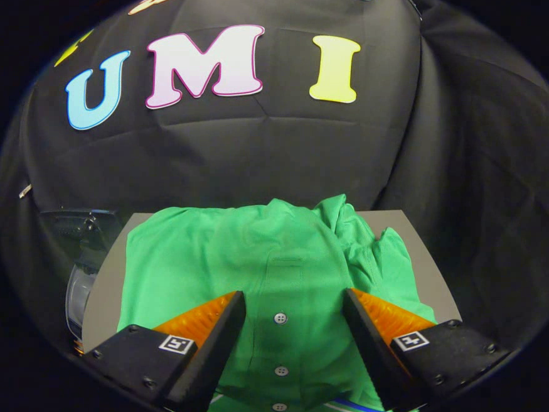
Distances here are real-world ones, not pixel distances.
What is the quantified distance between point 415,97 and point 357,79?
237mm

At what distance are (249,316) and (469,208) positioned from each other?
28.88 inches

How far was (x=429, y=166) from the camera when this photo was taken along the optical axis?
574 mm

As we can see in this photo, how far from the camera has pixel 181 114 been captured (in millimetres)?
530

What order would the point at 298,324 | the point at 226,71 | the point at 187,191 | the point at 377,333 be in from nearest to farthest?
the point at 377,333 → the point at 298,324 → the point at 226,71 → the point at 187,191

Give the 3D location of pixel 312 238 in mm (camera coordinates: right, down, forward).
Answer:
(35, 34, 184)

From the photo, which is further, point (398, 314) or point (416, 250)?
point (416, 250)

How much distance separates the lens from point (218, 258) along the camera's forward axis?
0.177 metres

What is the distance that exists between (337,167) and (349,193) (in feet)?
0.517

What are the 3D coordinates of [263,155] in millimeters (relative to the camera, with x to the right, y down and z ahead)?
(-40, -194, 670)

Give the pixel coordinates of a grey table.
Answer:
[105, 283]

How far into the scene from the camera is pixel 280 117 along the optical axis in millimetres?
593

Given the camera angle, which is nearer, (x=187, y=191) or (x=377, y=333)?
(x=377, y=333)

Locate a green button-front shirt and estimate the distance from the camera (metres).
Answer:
(271, 257), 0.170 metres

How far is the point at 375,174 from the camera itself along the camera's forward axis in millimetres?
769

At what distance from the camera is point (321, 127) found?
62.9cm

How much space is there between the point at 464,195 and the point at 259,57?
2.693 ft

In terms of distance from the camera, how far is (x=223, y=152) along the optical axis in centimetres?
64.0

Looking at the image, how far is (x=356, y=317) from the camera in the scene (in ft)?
0.331
